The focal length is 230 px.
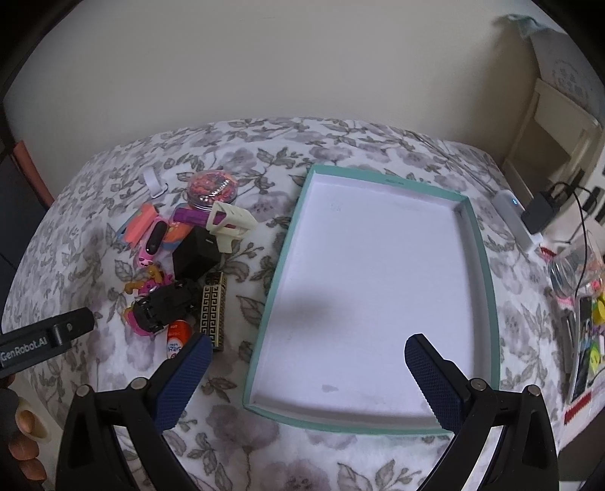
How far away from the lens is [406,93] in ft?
1.201

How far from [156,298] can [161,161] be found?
35.6 centimetres

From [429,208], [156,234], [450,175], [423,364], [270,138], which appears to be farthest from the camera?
[270,138]

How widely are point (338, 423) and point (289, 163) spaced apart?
0.345 meters

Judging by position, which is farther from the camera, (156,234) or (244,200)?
(244,200)

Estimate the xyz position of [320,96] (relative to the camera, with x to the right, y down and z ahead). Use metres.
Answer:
(0.029, -0.368, 0.408)

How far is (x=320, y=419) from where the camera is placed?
0.545ft

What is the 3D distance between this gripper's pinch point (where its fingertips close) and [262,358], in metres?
0.088

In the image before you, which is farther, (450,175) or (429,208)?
(450,175)

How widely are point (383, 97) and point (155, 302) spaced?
1.784 ft

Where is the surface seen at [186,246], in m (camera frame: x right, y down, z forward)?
(-0.125, -0.021, 0.219)

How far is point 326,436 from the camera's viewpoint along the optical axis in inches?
6.24

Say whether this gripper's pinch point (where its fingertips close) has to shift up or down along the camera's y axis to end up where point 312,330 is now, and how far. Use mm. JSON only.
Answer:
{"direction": "down", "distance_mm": 23}

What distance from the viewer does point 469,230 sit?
256 millimetres

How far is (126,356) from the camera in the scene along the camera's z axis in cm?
19.0

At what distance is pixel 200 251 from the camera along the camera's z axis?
8.20 inches

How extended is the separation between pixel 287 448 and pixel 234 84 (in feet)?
2.085

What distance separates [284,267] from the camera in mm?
221

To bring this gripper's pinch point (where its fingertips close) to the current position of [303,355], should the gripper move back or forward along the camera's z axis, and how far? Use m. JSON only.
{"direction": "forward", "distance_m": 0.067}

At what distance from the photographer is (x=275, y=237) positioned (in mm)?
268

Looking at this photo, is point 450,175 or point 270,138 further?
point 270,138

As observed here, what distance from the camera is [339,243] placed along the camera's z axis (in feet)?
0.844

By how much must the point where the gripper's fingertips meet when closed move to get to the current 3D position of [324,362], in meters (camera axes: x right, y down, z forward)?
(0.014, 0.049, 0.063)

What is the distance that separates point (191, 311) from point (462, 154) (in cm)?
57.0

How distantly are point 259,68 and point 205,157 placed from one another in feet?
0.809

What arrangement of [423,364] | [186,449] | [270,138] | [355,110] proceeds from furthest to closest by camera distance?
[355,110], [270,138], [186,449], [423,364]

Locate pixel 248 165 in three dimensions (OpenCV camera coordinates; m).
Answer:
(-0.094, -0.163, 0.345)
